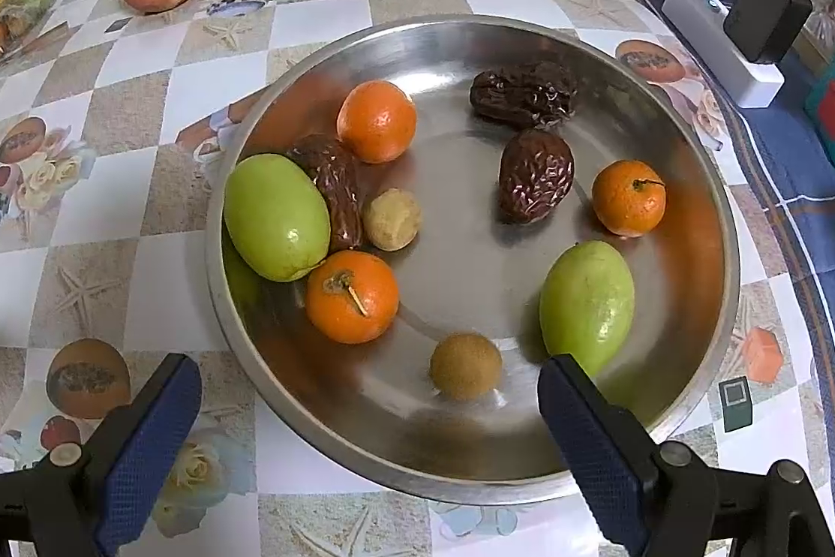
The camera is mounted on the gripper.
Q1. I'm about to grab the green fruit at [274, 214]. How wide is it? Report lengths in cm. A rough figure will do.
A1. 4

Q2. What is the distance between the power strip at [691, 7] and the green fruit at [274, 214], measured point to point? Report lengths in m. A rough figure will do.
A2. 0.34

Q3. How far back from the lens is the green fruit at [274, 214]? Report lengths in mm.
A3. 162

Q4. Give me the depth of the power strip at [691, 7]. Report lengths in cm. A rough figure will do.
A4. 25

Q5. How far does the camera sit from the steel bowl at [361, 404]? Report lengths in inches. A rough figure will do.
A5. 7

